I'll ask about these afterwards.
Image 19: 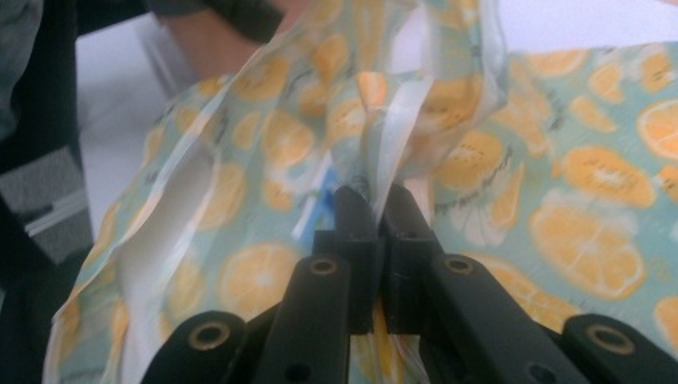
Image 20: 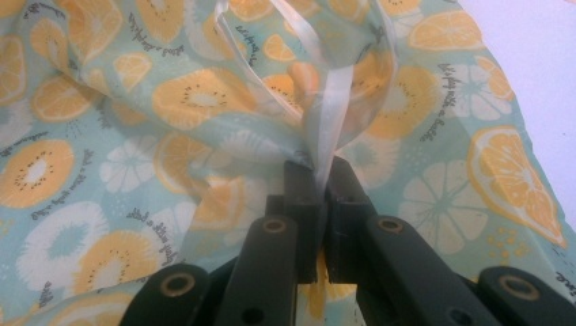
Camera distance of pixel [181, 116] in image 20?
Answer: roughly 142 millimetres
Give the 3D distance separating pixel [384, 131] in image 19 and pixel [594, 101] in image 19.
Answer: roughly 214 millimetres
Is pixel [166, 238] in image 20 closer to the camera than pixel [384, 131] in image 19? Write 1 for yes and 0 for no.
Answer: 0
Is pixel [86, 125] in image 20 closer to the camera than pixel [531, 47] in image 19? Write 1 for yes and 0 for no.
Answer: 1
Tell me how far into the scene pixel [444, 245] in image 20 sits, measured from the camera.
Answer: roughly 102 millimetres
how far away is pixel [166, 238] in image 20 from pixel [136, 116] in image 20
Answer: roughly 86 millimetres
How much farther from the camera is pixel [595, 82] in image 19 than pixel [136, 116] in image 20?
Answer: 55 millimetres
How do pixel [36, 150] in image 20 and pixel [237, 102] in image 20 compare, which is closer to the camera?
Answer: pixel [237, 102] in image 20
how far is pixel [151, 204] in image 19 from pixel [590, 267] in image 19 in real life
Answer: roughly 253 millimetres
